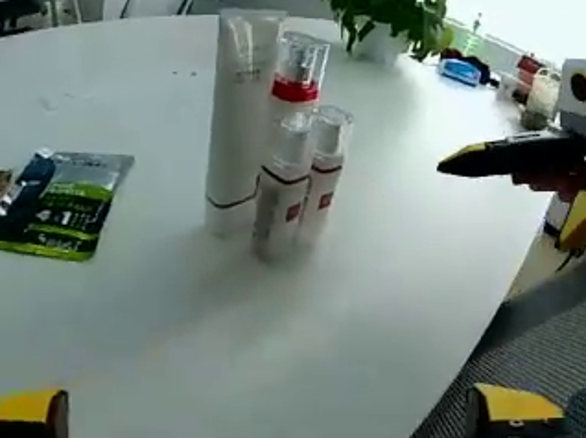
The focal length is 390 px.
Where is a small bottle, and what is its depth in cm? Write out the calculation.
Pixel: (282, 190)
Edge pixels: (258, 183), (309, 189)
Apparent size = sqrt((309 - 258)^2 + (189 - 183)^2) = 51 px
True size: about 3.7 cm
Depth = focal length * true size / apparent size = 390 * 3.7 / 51 = 28.3 cm
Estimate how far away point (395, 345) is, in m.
0.270
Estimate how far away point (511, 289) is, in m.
0.347
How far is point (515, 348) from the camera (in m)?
0.282
